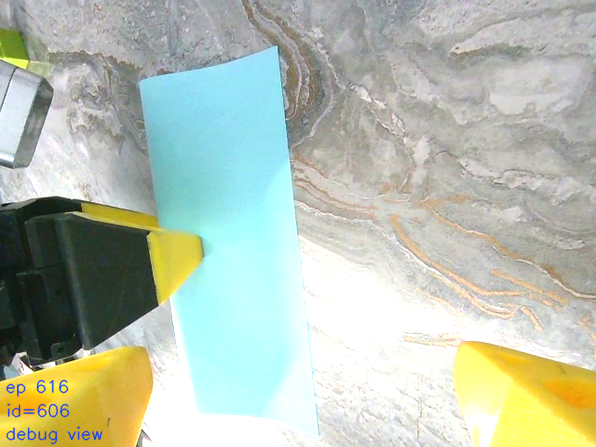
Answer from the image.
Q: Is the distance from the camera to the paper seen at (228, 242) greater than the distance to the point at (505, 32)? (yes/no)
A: yes
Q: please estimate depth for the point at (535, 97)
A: 10.5 cm
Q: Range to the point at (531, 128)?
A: 10.7 cm
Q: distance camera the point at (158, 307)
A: 28.0 cm
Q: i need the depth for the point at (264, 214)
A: 18.4 cm
